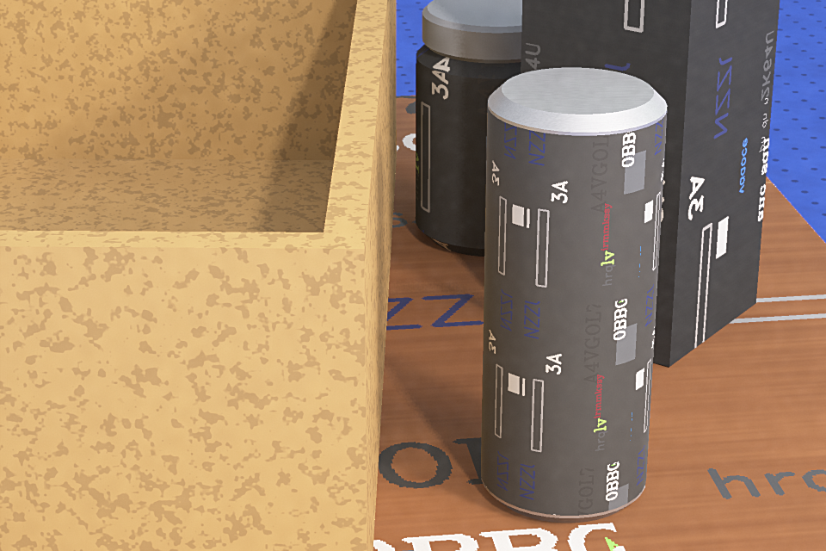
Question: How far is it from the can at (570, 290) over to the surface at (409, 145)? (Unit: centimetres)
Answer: 36.9 cm

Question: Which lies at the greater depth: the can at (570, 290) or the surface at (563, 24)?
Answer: The surface at (563, 24)

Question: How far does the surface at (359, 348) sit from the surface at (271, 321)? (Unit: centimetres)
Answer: 2.4 cm

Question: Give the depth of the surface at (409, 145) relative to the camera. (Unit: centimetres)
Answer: 93.3 cm

